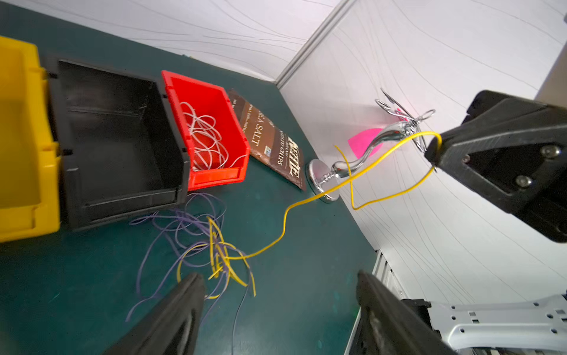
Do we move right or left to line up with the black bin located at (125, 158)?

Left.

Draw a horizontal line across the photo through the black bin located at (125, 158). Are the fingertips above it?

No.

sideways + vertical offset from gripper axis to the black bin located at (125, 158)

Left by 22.5 centimetres, down by 2.6 centimetres.

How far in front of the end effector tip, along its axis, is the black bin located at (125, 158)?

20.3 centimetres.

